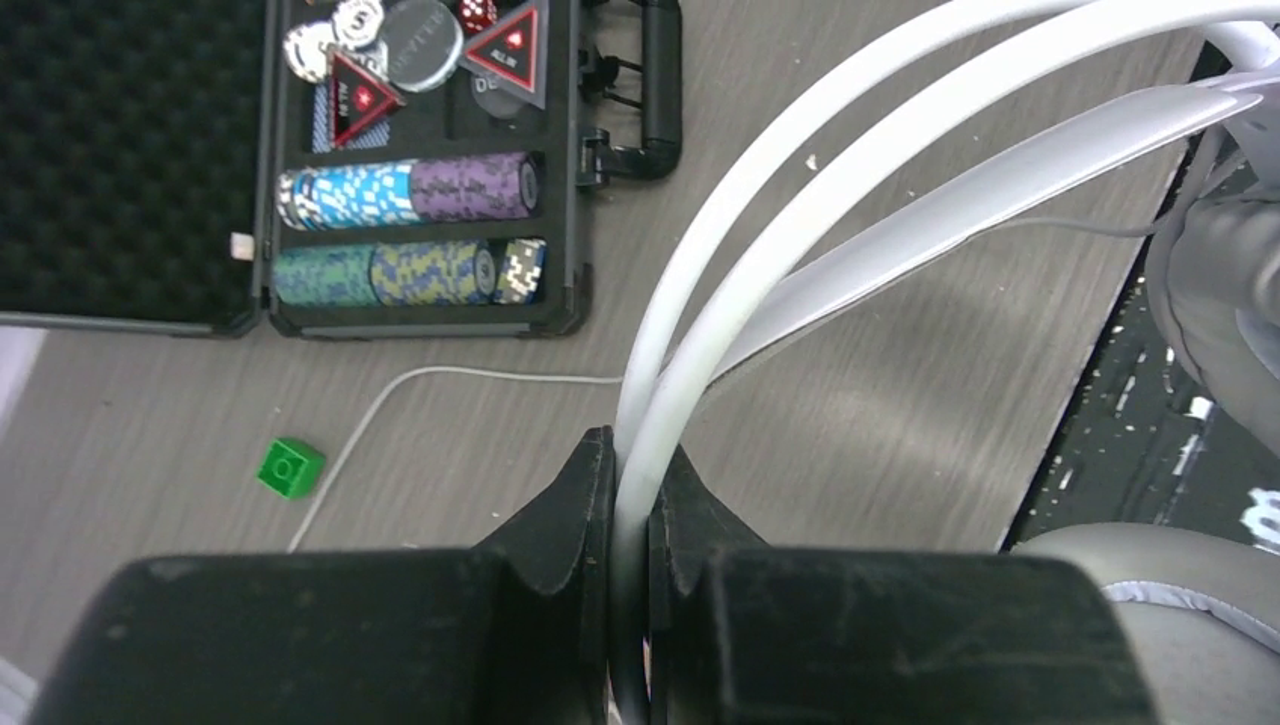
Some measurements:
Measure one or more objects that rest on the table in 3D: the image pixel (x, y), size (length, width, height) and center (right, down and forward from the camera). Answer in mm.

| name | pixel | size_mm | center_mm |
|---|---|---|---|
| green cube | [290, 467] | [37, 36, 23] | [-243, 73, 458] |

